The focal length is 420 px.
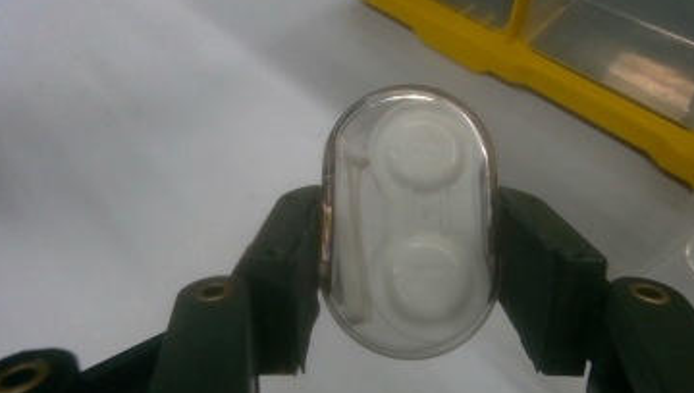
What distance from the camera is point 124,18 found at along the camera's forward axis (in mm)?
331

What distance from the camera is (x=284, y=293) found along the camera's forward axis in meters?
0.068

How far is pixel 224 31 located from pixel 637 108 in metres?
0.273

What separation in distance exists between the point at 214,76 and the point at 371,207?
0.790ft

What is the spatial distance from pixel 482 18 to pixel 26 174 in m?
0.289

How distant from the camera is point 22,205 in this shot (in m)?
0.244

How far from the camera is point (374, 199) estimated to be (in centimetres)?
8.0

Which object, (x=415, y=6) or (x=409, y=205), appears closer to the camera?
(x=409, y=205)

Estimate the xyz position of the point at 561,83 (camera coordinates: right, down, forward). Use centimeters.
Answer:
(12.0, -6.3, 22.6)

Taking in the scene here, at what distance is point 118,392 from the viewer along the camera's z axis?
2.48 inches

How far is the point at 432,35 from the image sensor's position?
0.270 meters

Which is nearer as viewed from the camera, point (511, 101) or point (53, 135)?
point (511, 101)

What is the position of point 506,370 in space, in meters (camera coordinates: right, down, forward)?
(0.067, 0.073, 0.173)

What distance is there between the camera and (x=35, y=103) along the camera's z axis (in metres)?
0.288

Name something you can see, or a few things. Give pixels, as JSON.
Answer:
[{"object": "clear oval case", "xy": [409, 220]}]

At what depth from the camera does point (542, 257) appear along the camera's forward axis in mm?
69

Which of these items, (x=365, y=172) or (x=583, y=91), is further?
(x=583, y=91)

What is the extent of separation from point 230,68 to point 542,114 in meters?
0.205
